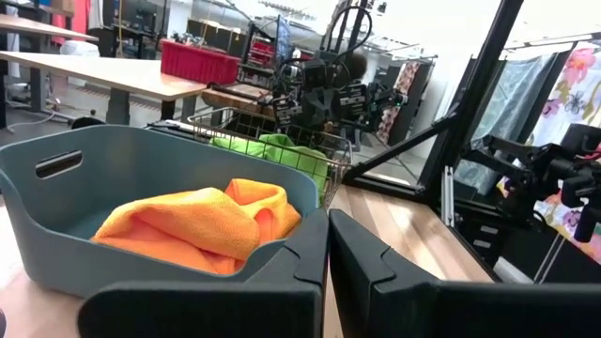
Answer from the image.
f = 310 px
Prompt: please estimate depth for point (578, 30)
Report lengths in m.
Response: The depth is 2.48 m.

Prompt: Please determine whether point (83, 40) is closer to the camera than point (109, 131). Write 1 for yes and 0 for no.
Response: 0

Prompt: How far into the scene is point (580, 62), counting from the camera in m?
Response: It's roughly 2.18 m from the lens.

